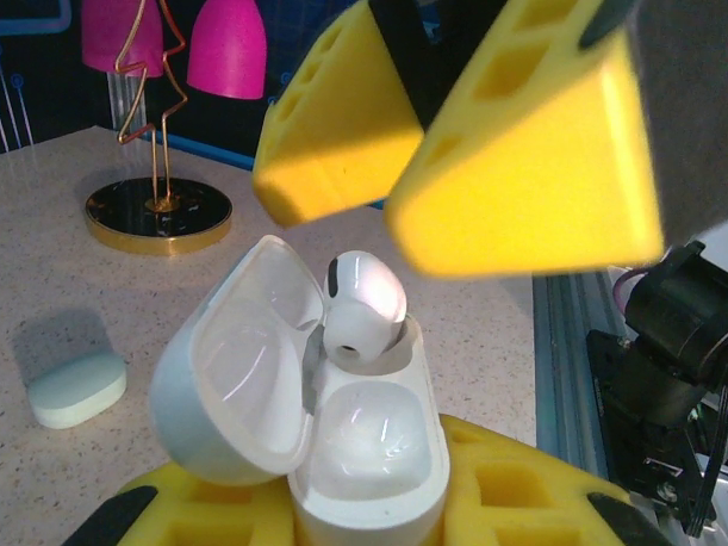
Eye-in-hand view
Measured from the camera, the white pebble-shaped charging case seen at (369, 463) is 5.9 centimeters away.
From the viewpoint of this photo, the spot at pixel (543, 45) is 6.3 centimeters away.
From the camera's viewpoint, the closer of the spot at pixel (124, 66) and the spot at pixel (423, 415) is the spot at pixel (423, 415).
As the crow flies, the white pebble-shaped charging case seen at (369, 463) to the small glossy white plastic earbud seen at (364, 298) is 3.2 centimeters.
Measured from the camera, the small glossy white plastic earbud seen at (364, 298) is 8.4 centimeters away.
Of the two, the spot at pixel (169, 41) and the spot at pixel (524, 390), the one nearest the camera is the spot at pixel (524, 390).
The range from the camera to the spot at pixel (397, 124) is 13.5 centimeters.
